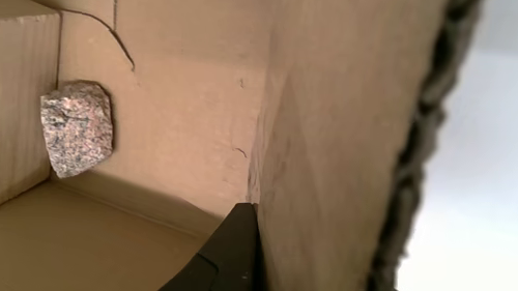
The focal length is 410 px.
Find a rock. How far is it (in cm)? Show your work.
Position in the image: (77, 124)
Edges: (71, 83), (85, 170)
Apparent size = sqrt((85 - 71)**2 + (170 - 83)**2) = 88 px
True size ~ 5.4 cm
Distance = focal length * true size / apparent size = 410 * 5.4 / 88 = 25.2 cm
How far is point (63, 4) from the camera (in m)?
0.239
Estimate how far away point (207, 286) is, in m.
0.064
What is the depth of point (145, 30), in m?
0.224
